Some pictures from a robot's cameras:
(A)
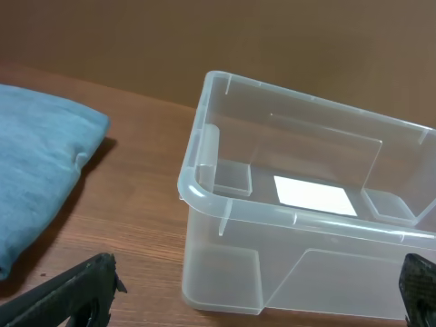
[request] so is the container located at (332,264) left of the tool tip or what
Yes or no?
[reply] No
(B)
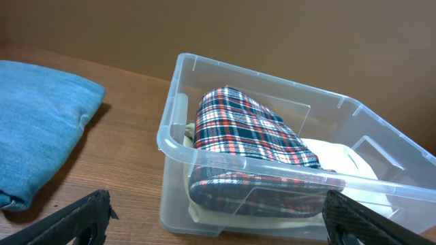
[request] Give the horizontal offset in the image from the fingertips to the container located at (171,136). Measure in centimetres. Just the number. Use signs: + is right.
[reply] -3.6
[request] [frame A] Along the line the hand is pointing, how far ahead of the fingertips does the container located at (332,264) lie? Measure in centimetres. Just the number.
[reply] 9.2
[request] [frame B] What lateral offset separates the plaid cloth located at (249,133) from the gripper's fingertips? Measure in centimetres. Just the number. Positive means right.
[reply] 4.0
